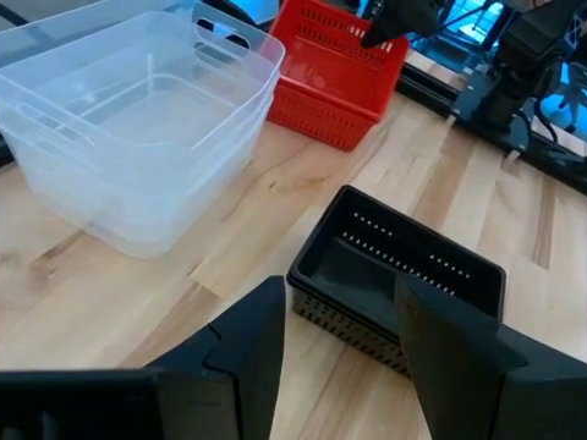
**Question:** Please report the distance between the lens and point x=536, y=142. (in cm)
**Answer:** Depth: 61.1 cm.

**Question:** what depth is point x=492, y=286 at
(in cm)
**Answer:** About 32.1 cm from the camera.

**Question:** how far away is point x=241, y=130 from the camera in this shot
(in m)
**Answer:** It's 0.348 m away.

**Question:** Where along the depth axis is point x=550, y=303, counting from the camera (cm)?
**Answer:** About 41.3 cm from the camera.

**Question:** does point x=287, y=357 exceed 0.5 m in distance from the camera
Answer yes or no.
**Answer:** No.

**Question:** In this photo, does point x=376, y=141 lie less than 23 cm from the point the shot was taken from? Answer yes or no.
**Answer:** No.

